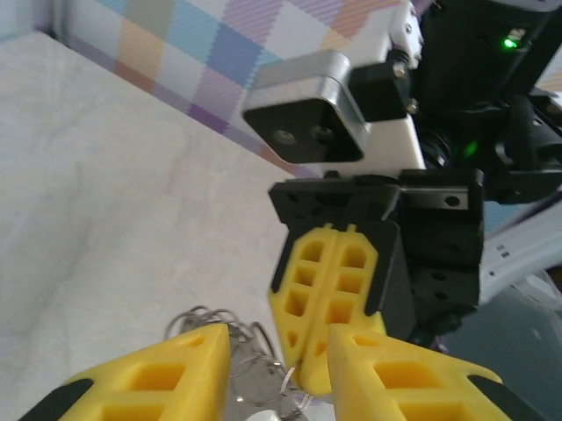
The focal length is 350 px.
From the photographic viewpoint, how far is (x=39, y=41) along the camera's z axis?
23.94 inches

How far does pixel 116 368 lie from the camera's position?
68 mm

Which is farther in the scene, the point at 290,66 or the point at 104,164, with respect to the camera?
the point at 104,164

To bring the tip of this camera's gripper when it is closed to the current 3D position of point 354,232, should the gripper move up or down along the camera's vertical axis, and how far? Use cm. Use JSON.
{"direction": "up", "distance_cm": 2.6}

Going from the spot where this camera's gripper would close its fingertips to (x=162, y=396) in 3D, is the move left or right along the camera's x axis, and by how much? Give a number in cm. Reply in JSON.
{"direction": "left", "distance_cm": 2.1}

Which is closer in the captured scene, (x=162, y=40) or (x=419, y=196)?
(x=419, y=196)

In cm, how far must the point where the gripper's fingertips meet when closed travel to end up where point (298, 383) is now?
4.7

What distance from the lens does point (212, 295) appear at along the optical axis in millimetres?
441

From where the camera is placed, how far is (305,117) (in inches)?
4.99

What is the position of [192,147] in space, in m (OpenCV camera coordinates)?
(-0.148, -0.113, 0.612)

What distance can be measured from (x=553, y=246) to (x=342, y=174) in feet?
1.11

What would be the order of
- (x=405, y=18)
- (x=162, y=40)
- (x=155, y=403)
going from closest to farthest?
(x=155, y=403)
(x=405, y=18)
(x=162, y=40)

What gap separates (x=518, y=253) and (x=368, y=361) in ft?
1.36

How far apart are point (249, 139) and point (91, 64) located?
1.083ft

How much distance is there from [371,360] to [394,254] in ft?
0.23

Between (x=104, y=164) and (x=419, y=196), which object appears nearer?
(x=419, y=196)

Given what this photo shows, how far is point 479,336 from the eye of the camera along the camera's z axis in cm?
63.2

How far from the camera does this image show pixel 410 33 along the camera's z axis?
126mm

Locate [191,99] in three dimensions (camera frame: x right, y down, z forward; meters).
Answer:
(-0.178, -0.237, 0.726)

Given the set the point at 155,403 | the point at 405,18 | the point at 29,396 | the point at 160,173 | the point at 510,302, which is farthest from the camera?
the point at 510,302

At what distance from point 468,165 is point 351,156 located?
0.420ft

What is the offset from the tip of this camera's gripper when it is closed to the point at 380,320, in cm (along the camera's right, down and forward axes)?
(3.7, 0.5, 3.3)

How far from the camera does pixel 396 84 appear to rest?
118 mm

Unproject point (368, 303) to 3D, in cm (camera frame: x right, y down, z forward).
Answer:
(3.4, 3.4, 12.8)

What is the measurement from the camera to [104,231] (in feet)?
1.41

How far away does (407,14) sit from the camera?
0.13 metres

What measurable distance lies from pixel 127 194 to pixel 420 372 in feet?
1.57
